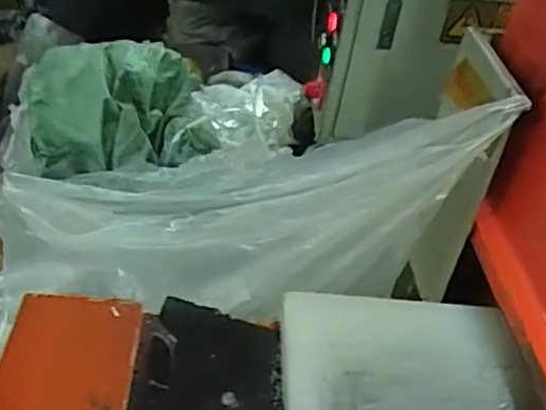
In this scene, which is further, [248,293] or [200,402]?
[248,293]

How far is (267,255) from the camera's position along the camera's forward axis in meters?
0.639

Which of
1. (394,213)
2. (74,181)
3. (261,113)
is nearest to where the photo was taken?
(394,213)

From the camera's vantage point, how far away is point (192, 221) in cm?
71.8

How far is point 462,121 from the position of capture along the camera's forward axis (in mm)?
596

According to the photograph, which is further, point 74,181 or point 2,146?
point 2,146

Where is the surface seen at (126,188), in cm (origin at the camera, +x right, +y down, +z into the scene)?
(-18.2, -2.0, 80.6)

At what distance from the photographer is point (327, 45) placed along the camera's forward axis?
111.2 centimetres

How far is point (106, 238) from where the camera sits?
0.737m

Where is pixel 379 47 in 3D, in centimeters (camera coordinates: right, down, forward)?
(17.7, -26.0, 107.4)

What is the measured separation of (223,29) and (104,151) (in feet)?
4.976

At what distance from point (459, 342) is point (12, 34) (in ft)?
3.918

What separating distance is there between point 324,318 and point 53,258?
0.415 m

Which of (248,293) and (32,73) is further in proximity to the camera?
(32,73)

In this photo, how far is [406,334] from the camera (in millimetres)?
607

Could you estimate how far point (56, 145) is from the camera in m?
1.190

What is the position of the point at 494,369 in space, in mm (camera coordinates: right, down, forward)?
(200, 149, 585)

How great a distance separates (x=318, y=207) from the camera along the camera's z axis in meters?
0.651

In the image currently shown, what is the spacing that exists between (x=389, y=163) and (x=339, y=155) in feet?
0.249

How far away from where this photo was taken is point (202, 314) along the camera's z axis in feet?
1.972

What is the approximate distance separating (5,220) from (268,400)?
75.7cm

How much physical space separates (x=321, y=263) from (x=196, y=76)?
0.809m

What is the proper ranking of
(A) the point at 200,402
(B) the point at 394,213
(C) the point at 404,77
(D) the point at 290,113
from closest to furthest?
1. (A) the point at 200,402
2. (B) the point at 394,213
3. (C) the point at 404,77
4. (D) the point at 290,113
